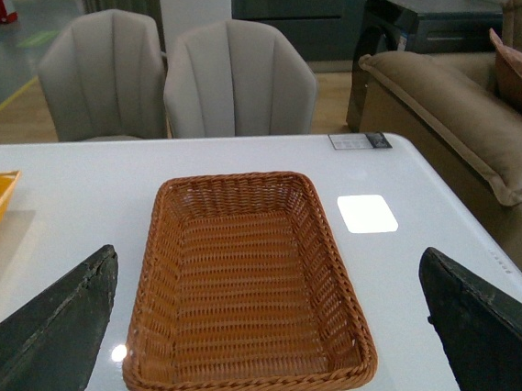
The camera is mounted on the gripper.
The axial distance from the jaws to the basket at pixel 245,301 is 25.0 centimetres.
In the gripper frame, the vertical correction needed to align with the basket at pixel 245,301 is 30.8 centimetres down.
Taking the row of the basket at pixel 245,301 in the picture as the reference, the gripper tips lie above it.
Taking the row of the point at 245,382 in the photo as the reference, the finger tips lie above it.
